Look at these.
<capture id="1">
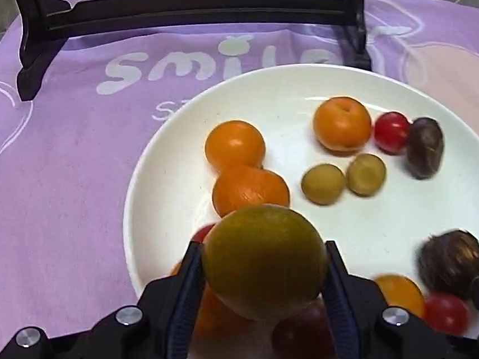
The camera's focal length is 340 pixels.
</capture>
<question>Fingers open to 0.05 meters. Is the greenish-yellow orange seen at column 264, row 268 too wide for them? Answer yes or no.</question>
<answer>no</answer>
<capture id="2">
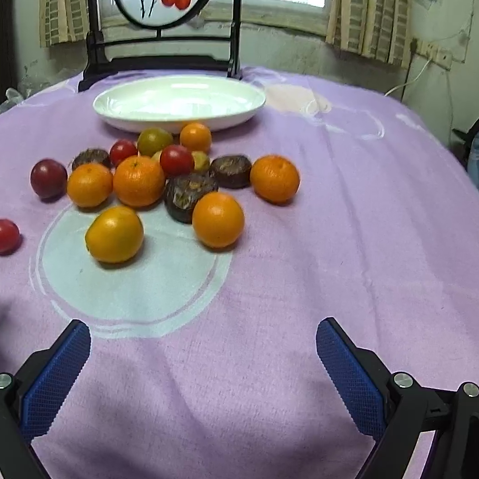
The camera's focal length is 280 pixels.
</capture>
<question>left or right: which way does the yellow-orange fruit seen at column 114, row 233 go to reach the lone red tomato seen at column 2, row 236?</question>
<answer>left</answer>
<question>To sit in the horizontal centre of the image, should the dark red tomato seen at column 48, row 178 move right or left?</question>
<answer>right</answer>
